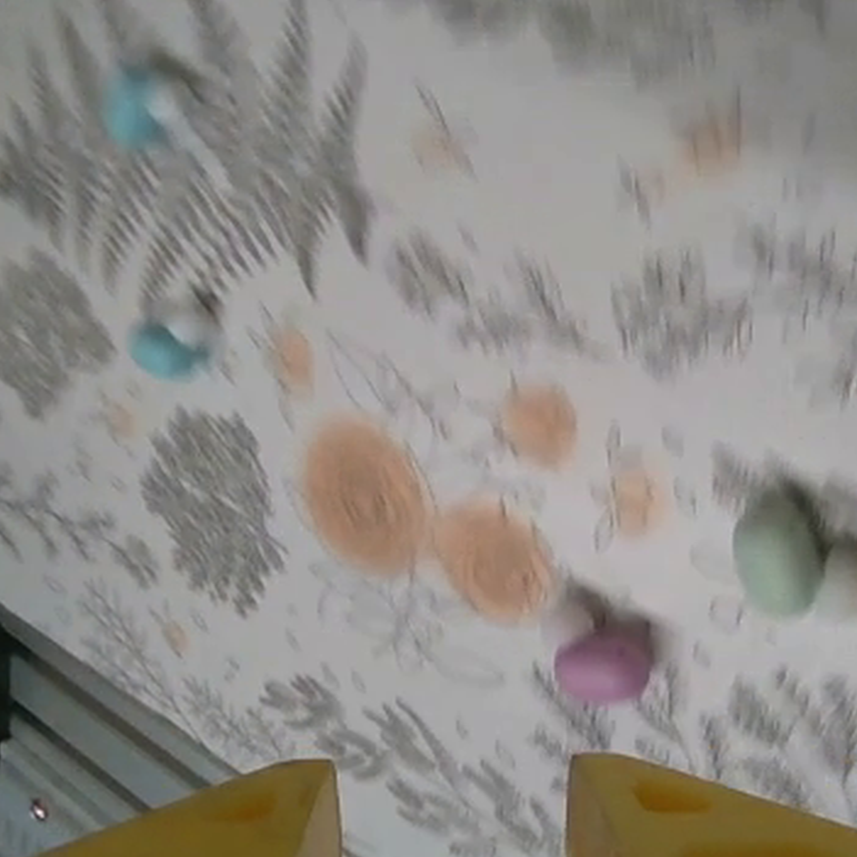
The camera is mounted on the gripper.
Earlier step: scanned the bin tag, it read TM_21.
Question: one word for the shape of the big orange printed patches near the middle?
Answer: oval

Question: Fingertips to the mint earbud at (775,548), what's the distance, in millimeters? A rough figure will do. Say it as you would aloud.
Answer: one hundred thirteen millimetres

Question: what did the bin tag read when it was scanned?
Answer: TM_21

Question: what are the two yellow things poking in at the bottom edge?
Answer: gripper fingers

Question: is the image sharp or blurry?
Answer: It's blurry, with visible motion smear toward the top.

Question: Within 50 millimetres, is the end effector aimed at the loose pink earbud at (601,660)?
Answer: no

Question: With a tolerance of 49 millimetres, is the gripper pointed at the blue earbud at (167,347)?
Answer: no

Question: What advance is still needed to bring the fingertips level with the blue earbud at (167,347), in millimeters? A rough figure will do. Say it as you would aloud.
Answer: one hundred seventy-nine millimetres

